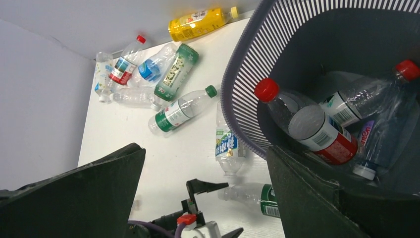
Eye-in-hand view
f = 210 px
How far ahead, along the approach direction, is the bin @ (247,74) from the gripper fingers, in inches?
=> 6 in along the approach axis.
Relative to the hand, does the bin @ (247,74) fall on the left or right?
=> Right, judging by the image.
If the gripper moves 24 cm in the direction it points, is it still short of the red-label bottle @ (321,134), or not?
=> no
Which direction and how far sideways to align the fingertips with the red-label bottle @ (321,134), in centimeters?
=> Maybe 17 cm to the right.
